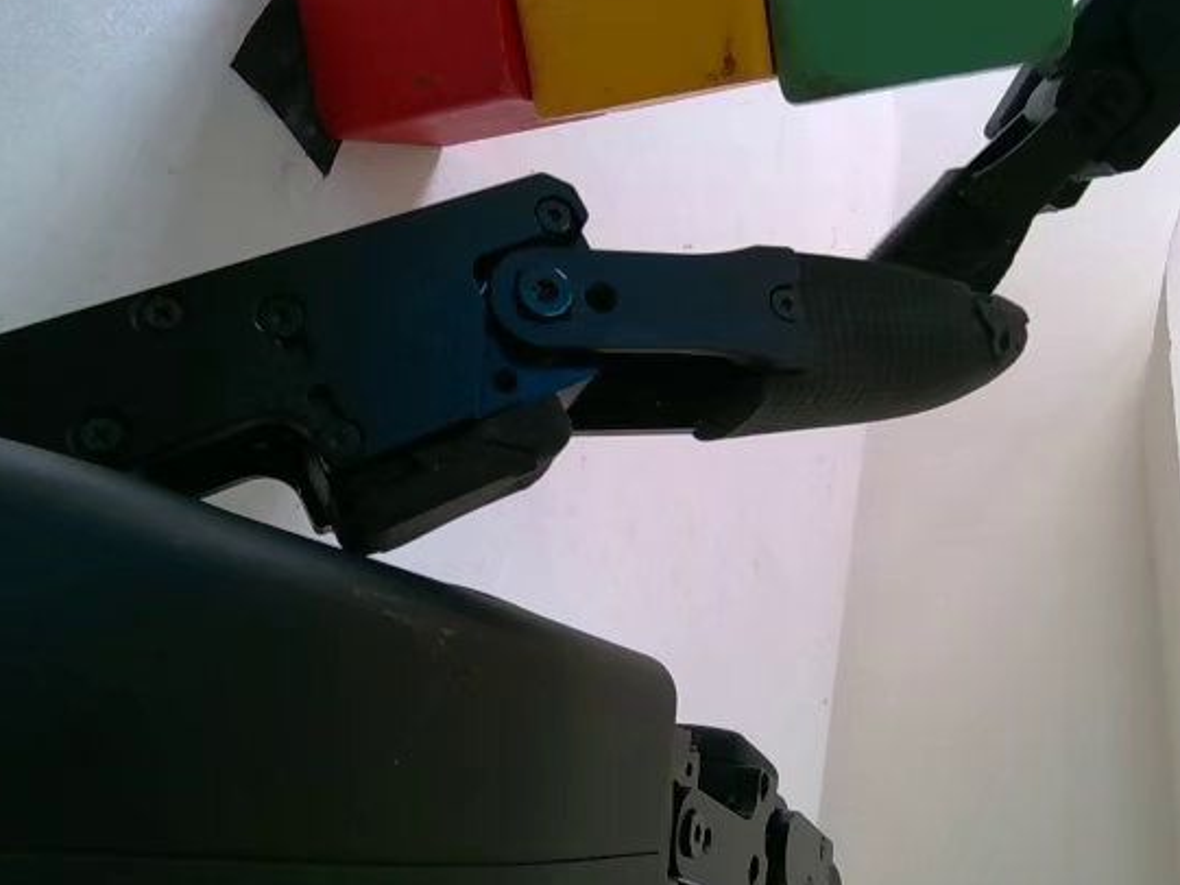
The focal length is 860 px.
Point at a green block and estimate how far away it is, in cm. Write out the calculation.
Location: (888, 7)
Edge pixels: (771, 16), (1072, 16)
Apparent span = 1072 - 771 = 301 px
Physical span ≈ 4.9 cm
Depth = focal length * physical span / apparent span = 860 * 4.9 / 301 = 14.0 cm
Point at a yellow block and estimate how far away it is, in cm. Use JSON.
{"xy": [633, 16], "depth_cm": 15.0}
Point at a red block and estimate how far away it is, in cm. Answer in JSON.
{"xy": [408, 18], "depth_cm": 16.3}
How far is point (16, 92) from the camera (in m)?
0.126
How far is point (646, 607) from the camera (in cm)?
33.5
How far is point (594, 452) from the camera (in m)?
0.296
